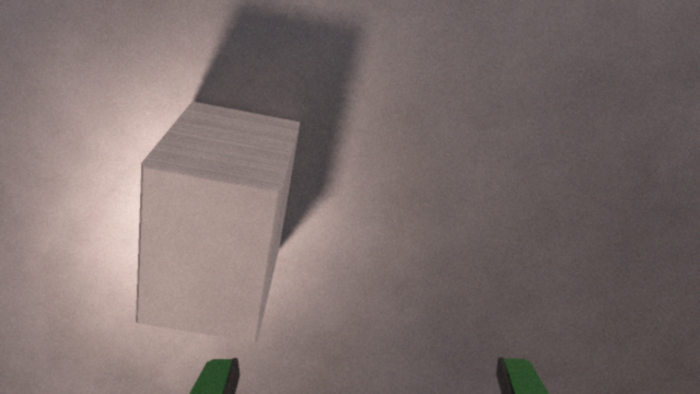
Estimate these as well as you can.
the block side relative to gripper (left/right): left
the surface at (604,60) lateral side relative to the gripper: right
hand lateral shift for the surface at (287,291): left 4.6 cm
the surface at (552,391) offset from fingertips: right 12.7 cm, down 18.7 cm, forward 17.1 cm
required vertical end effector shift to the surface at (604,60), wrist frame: up 3.3 cm
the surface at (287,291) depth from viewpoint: 35.5 cm
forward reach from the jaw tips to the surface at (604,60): 17.5 cm
